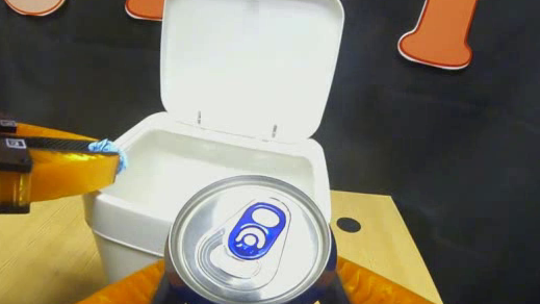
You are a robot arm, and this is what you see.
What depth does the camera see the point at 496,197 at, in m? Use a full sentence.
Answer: Looking through the camera, the point at 496,197 is about 0.678m away.
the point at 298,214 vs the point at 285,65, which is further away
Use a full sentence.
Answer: In this photo, of the point at 298,214 and the point at 285,65, the more distant one is the point at 285,65.
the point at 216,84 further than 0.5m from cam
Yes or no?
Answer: No
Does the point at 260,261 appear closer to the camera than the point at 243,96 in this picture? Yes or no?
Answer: Yes
